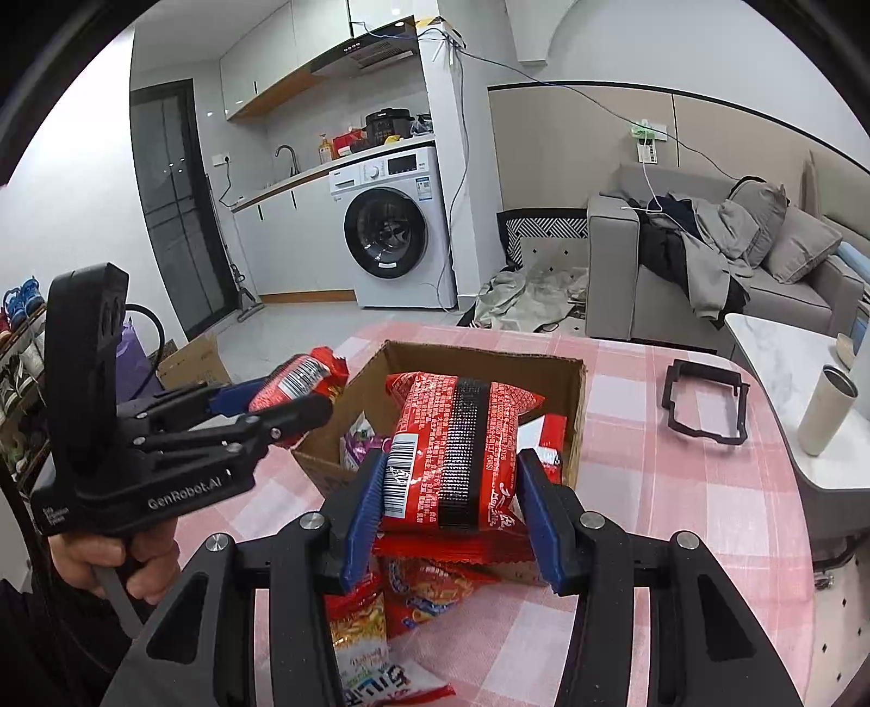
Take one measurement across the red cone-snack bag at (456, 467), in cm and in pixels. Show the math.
Actual span ≈ 4.5 cm
Endpoints: (387, 463), (515, 472)
Span in the image = √((515 − 387)² + (472 − 463)²) = 128 px
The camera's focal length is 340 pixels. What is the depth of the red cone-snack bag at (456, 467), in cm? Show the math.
Depth = focal length × actual span / span in the image = 340 × 4.5 / 128 = 12.0 cm
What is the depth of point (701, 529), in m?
0.24
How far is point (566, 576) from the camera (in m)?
0.06
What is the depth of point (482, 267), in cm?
226.0
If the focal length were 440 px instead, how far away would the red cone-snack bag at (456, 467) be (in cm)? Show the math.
Depth = focal length × actual span / span in the image = 440 × 4.5 / 128 = 15.5 cm
